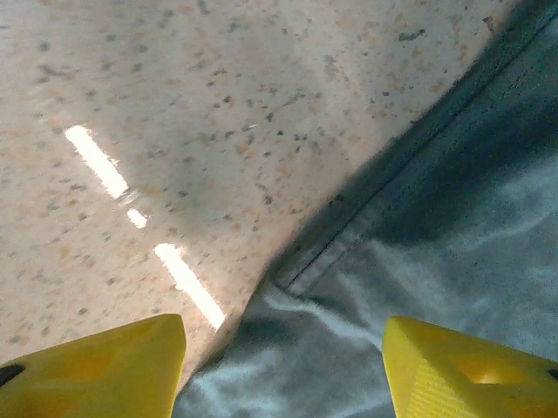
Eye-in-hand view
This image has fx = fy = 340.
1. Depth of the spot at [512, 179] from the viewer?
~10.6 centimeters.
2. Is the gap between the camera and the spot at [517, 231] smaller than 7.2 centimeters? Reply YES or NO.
NO.
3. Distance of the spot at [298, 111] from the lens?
~10.4 centimeters.
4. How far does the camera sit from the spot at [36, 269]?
~11.6 centimeters.
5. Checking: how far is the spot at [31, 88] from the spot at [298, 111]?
~7.6 centimeters.
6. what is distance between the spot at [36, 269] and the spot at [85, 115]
~5.8 centimeters.
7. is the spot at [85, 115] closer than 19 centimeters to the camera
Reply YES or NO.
YES.
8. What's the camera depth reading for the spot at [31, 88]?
~9.5 centimeters.
